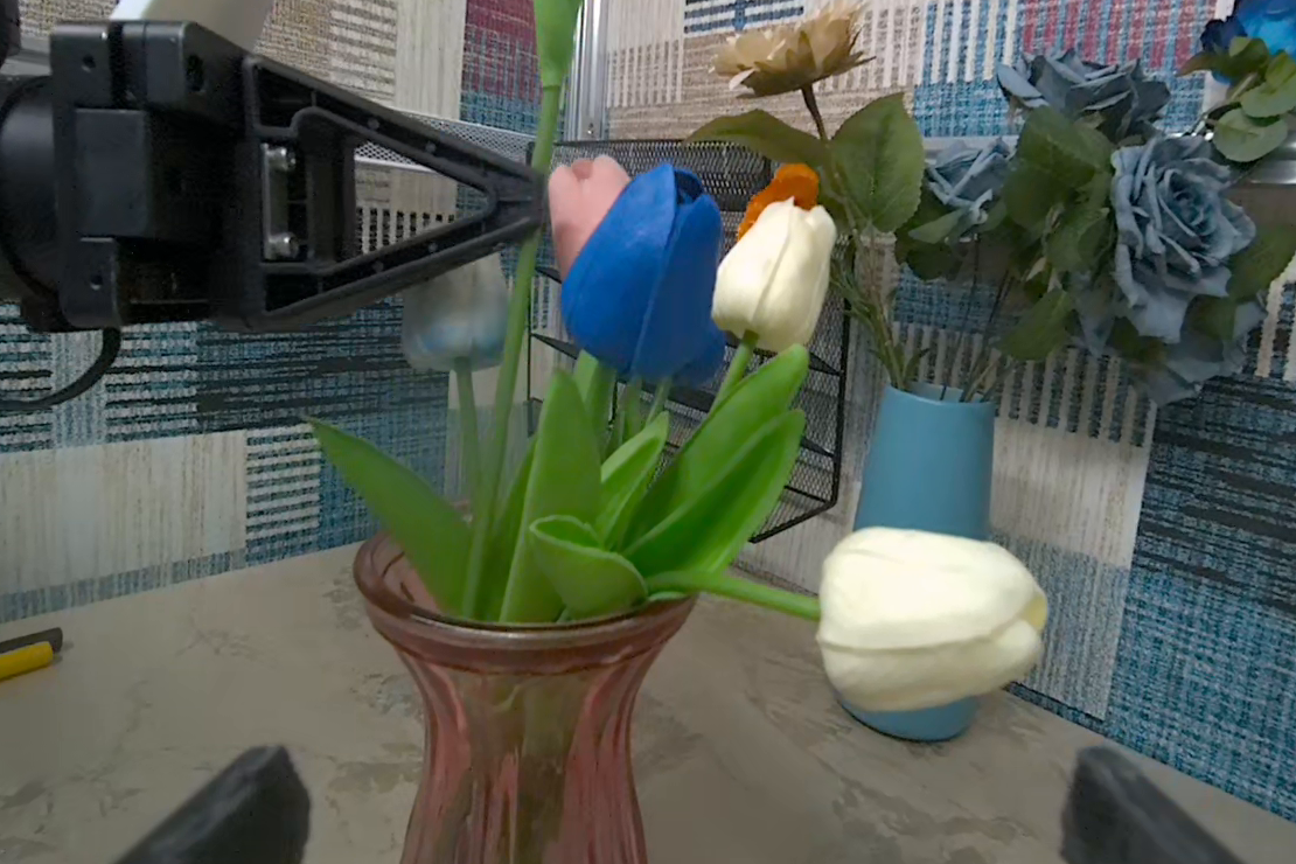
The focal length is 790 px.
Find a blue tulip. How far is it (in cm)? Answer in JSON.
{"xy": [641, 283], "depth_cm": 16.3}
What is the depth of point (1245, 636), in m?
0.53
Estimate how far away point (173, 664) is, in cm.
54.5
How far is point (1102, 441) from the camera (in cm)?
59.6
